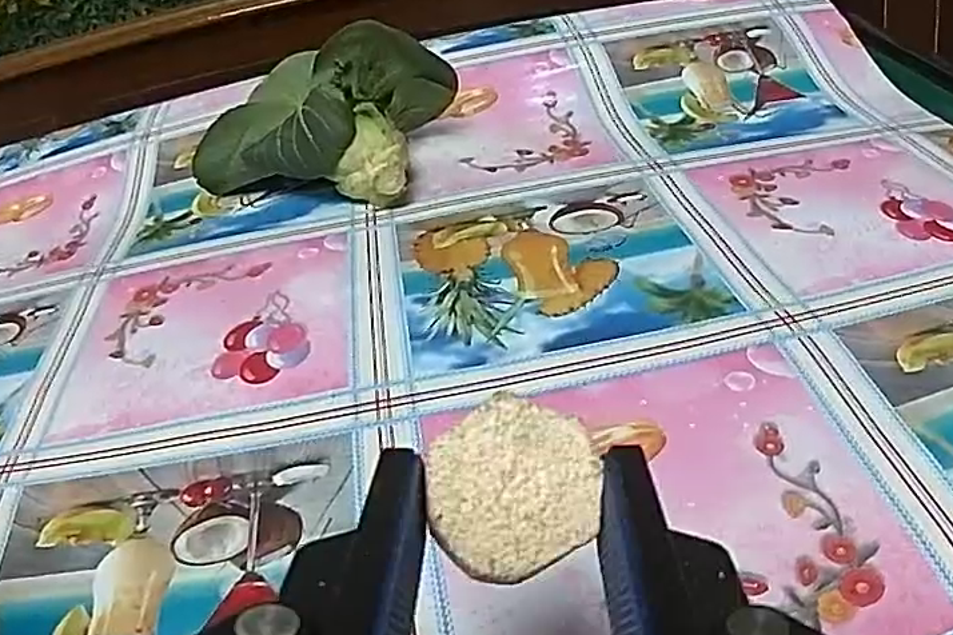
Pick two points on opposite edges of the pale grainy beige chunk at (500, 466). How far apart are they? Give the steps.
True span ≈ 2.7 cm
Opposite edges: (469, 415), (558, 559)
Span in the image = sqrt((558 - 469)^2 + (559 - 415)^2) = 169 px
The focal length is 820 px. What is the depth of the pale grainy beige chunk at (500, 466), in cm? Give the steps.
Distance from the camera = focal length * true span / span in the image = 820 * 2.7 / 169 = 13.1 cm
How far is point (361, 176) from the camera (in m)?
0.38
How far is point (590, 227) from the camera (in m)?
0.35
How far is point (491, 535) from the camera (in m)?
0.12
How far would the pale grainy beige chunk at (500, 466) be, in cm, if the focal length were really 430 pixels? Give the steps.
Distance from the camera = focal length * true span / span in the image = 430 * 2.7 / 169 = 6.9 cm
